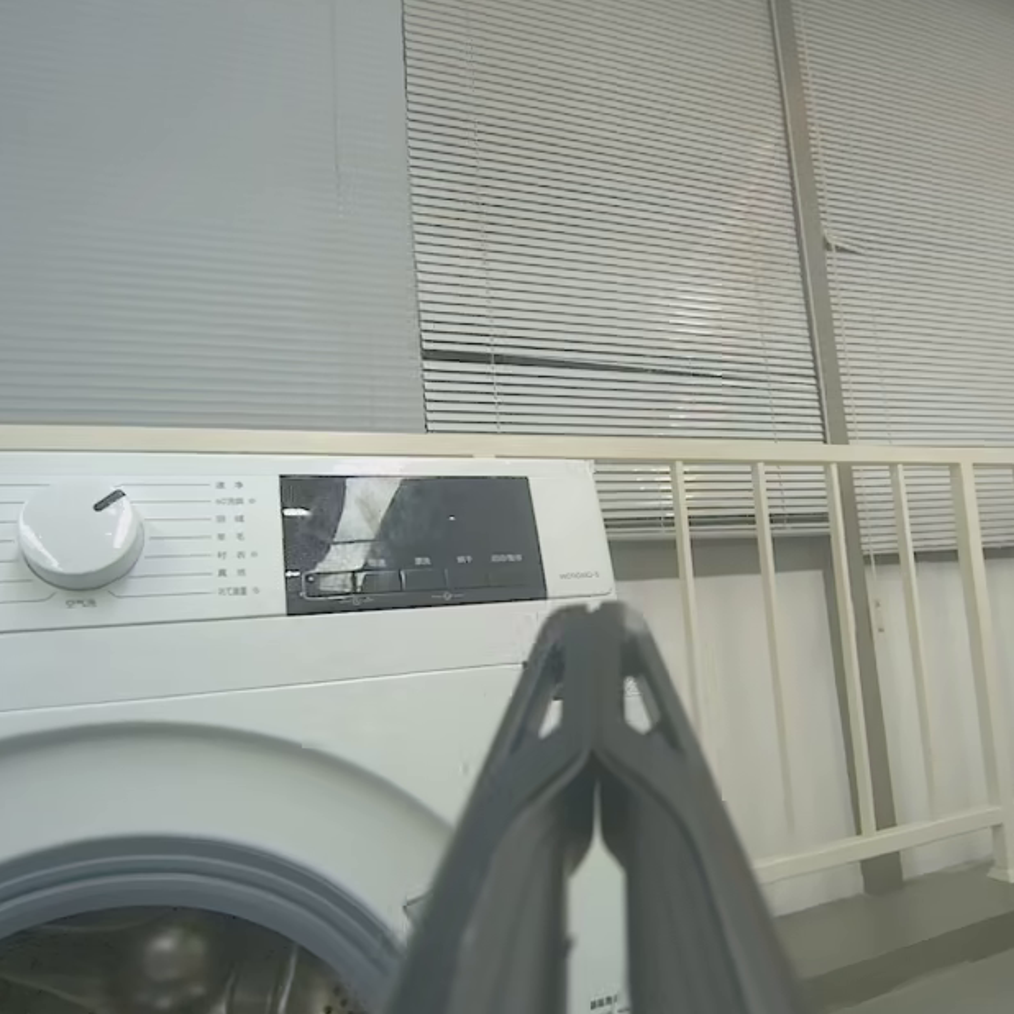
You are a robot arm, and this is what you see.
- the white rotary knob width, estimated: 6 cm
